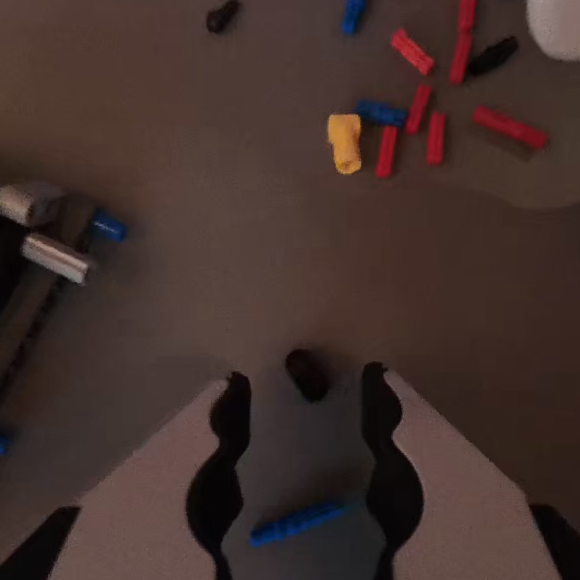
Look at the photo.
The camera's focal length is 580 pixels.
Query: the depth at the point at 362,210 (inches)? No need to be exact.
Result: 7
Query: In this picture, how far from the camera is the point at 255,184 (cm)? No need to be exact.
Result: 18
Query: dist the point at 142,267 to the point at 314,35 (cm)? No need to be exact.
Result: 9
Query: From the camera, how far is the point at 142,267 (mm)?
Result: 171
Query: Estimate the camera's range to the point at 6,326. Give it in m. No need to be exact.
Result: 0.15
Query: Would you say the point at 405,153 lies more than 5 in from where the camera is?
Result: Yes
